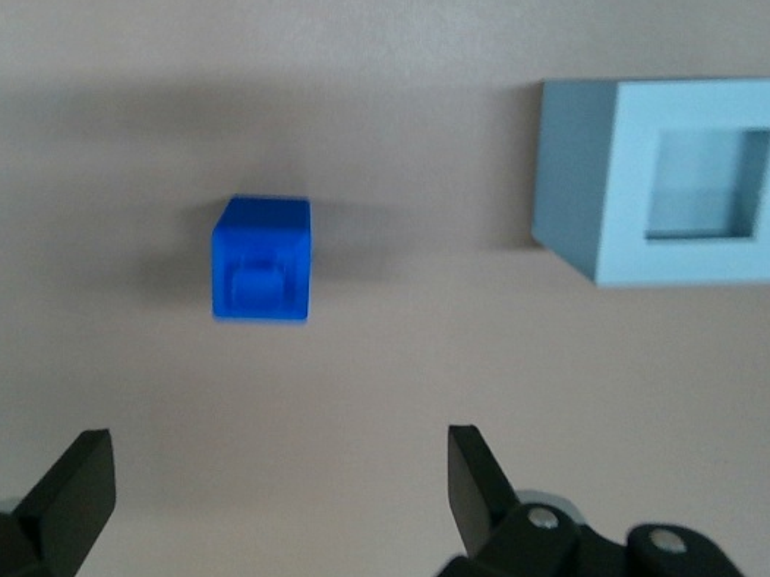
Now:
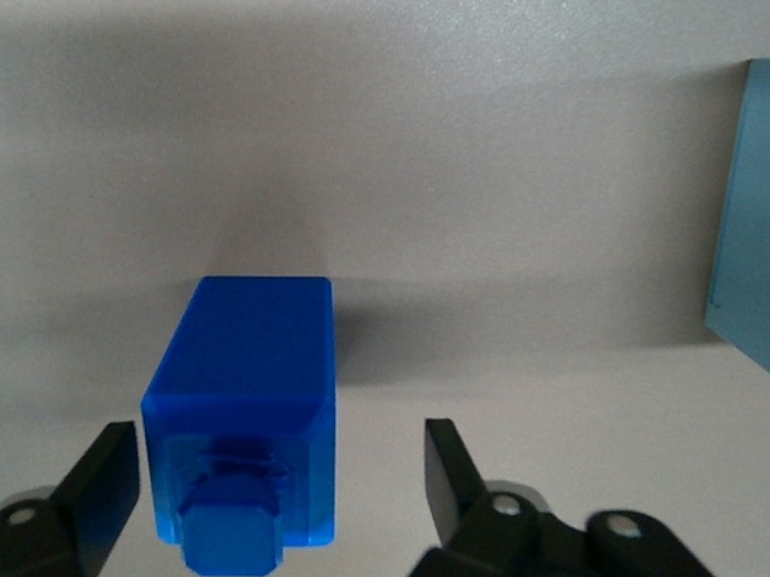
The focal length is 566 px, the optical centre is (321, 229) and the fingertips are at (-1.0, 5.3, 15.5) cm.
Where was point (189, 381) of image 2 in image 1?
[236, 227]
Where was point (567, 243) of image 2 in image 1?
[446, 180]
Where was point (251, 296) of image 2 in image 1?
[262, 203]
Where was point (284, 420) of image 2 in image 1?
[286, 239]
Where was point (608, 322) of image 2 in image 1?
[474, 230]
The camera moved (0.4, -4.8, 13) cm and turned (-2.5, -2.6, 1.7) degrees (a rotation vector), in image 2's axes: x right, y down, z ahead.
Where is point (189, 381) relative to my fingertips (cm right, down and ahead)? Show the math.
Same point in image 1: (236, 227)
Lens distortion: small
Without the rotation = (236, 227) rotated by (2.5, 2.6, -1.7) degrees = (262, 204)
Disparity in y = 204 - 381 = -177 px
Pixels from centre = 204 - 229 = -25 px
Depth = (focal length × move down - pixels from centre × move ahead) / disparity = (566 × (-4.8) - (-25) × 13) / (-177) = (-2716.8 - (-325)) / (-177) = -2391.8 / (-177) = 13.5 cm
Right of the camera = (x - centre x) × depth / focal length = (189 - 321) × 13.5 / 566 = -3.1 cm
Down from the camera = (y - centre y) × depth / focal length = (381 - 229) × 13.5 / 566 = 3.6 cm
Offset = (right, down, depth) - fingertips = (-3.1, 3.6, 13.5) - (-1.0, 5.3, 15.5) = (-2.1, -1.7, -2.0) cm
If I closed now, would that point be between the fingertips? no
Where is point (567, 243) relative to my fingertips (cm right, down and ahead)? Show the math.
Same point in image 1: (446, 180)
Lens distortion: small
Without the rotation = (446, 180) rotated by (2.5, 2.6, -1.7) degrees = (472, 150)
Disparity in x = 472 - 567 = -95 px
Pixels from centre = 472 - 321 = 151 px
Depth = (focal length × move right - pixels from centre × move ahead) / disparity = (566 × 0.4 - 151 × 13) / (-95) = (226.4 - 1963) / (-95) = -1736.6 / (-95) = 18.3 cm
Right of the camera = (x - centre x) × depth / focal length = (567 - 321) × 18.3 / 566 = 8.0 cm
Down from the camera = (y - centre y) × depth / focal length = (243 - 229) × 18.3 / 566 = 0.5 cm
Offset = (right, down, depth) - fingertips = (8.0, 0.5, 18.3) - (-1.0, 5.3, 15.5) = (9.0, -4.8, 2.8) cm
If I closed now, would that point be between the fingertips? no
